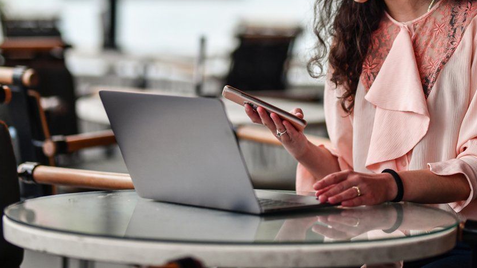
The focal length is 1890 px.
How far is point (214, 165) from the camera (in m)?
2.885
